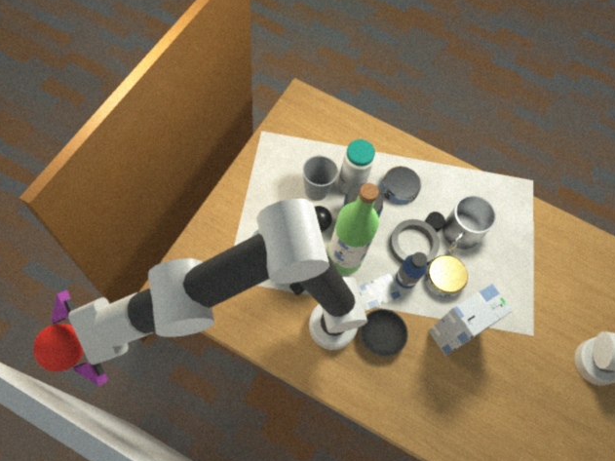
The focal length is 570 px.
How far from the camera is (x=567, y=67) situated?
2.348 meters

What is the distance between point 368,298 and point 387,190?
0.245 m

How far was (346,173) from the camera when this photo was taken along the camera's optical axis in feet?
3.907

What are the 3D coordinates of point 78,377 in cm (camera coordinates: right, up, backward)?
(-68.9, -44.3, -170.1)

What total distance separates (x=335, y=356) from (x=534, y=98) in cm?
163.3

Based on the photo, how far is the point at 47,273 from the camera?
1.826 meters

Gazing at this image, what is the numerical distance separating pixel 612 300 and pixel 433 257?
0.399 meters

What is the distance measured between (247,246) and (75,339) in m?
0.335

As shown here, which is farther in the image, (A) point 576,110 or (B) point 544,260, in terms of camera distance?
(A) point 576,110

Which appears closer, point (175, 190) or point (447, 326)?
point (447, 326)

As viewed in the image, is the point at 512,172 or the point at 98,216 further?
the point at 512,172

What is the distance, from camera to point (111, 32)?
224.5 cm

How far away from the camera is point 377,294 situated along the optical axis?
3.841ft

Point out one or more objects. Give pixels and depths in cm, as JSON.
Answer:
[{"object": "can", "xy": [401, 185], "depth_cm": 124.2}, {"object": "cap", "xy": [436, 220], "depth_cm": 122.6}, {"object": "cup", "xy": [319, 174], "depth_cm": 125.0}, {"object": "bottle", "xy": [355, 231], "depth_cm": 100.3}]

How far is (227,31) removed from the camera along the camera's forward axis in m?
1.233

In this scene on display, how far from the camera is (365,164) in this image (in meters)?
1.143

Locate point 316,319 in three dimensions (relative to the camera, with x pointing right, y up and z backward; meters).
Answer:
(0.017, -0.174, -1.105)

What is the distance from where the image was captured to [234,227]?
3.972 ft
